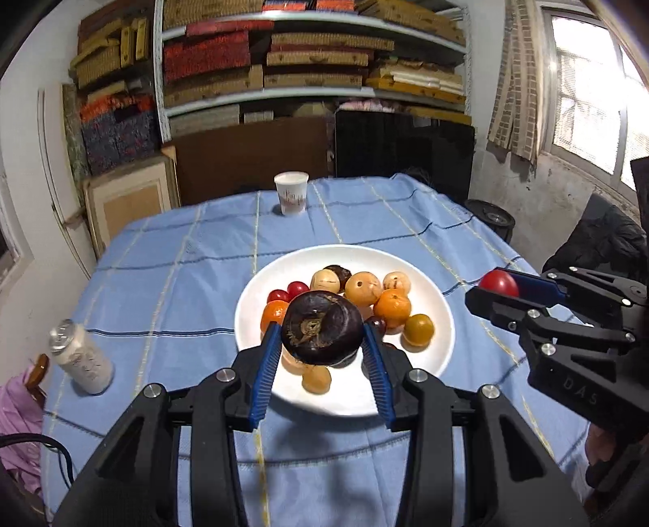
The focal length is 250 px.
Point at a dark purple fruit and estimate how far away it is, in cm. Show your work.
Pixel: (322, 328)
Edge pixels: (281, 328), (363, 328)
Span in the image = 363 - 281 = 82 px
Real span: about 3.9 cm
Distance = focal length * real span / span in the image = 250 * 3.9 / 82 = 11.9 cm
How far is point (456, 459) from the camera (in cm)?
16.1
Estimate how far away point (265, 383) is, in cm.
8.5
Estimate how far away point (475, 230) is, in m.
0.474
